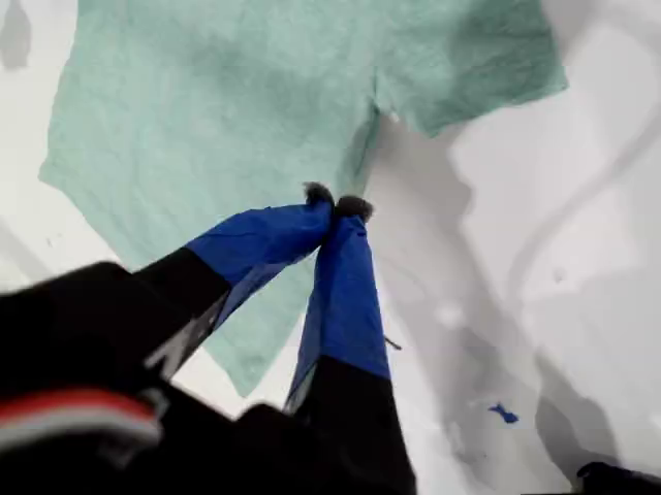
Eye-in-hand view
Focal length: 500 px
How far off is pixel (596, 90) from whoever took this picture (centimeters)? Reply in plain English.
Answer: Seen from the camera, pixel (596, 90) lies at a depth of 19.8 centimeters.
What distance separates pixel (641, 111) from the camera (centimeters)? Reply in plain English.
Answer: The estimated depth of pixel (641, 111) from the camera is 19.3 centimeters.
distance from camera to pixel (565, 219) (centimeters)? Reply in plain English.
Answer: The depth of pixel (565, 219) is 21.4 centimeters.
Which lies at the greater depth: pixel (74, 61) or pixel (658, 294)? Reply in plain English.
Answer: Comparing how far pixel (74, 61) and pixel (658, 294) are from the camera, the farther is pixel (74, 61).
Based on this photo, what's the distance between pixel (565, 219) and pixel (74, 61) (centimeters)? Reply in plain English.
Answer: Pixel (565, 219) and pixel (74, 61) sit about 32.8 centimeters from each other.
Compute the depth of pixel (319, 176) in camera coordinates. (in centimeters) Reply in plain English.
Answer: Pixel (319, 176) sits 26.0 centimeters from the camera.
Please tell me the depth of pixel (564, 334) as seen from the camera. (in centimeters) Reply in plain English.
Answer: The camera is separated from pixel (564, 334) by 22.8 centimeters.
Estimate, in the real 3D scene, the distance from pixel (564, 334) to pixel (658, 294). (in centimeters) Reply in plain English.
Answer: The real-world distance between pixel (564, 334) and pixel (658, 294) is approximately 4.0 centimeters.
